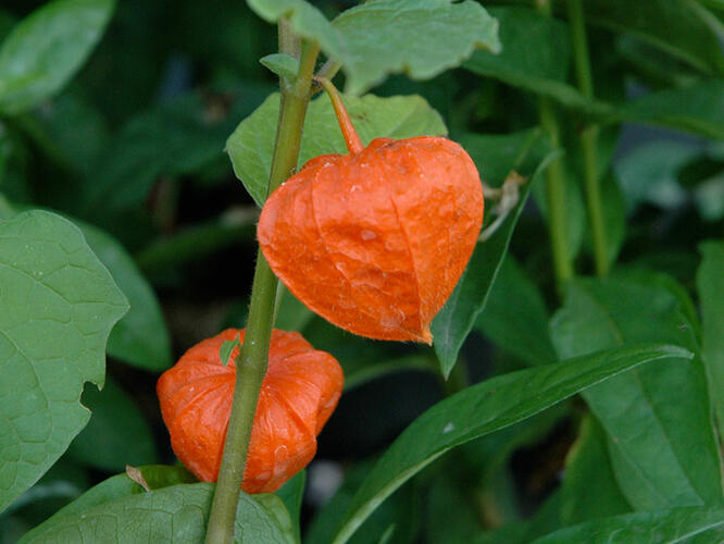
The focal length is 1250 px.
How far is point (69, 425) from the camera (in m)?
0.29
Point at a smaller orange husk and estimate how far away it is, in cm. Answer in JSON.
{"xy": [274, 418], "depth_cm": 29.3}
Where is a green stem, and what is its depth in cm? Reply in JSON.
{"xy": [557, 198], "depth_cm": 44.8}
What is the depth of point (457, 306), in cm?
34.0
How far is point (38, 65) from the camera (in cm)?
48.1
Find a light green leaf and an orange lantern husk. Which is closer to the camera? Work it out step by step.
Light green leaf: pixel (478, 277), depth ≈ 34.7 cm
Orange lantern husk: pixel (376, 232), depth ≈ 25.7 cm
Depths: 25.7 < 34.7
Closer: orange lantern husk
